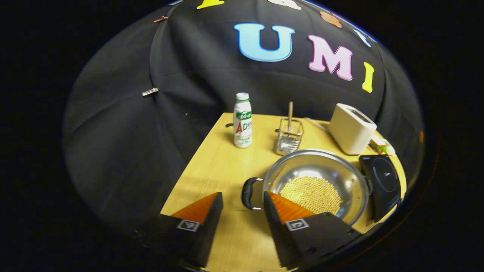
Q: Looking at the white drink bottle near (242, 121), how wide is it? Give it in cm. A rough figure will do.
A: 5 cm.
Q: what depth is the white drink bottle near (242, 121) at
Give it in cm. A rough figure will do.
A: 34 cm.
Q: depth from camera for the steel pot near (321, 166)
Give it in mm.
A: 277 mm.
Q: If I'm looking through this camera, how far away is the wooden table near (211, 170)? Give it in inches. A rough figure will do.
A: 12 in.
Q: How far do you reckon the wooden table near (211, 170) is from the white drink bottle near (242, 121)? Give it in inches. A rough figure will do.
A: 7 in.
